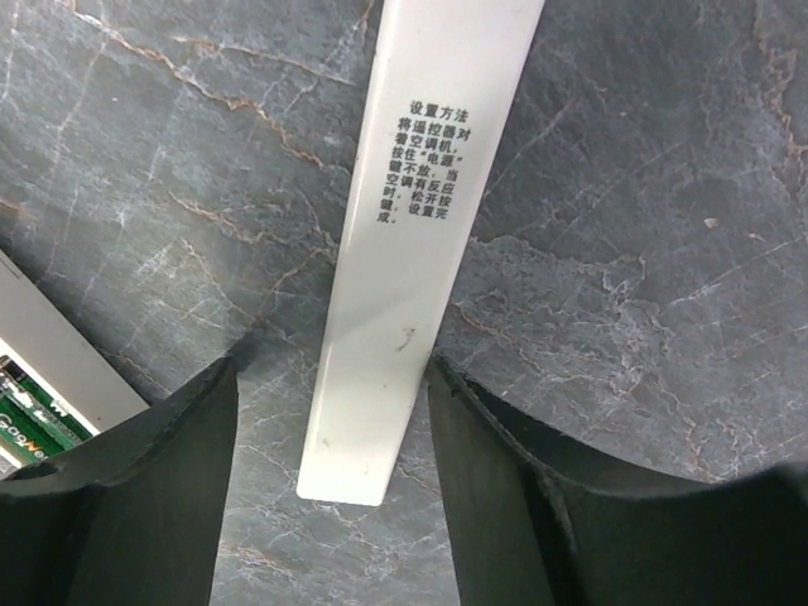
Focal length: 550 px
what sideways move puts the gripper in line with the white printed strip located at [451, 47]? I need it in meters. right by 0.023 m
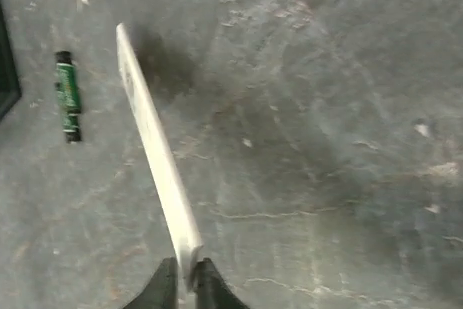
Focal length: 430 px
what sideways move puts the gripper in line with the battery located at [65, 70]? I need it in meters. left by 0.085 m
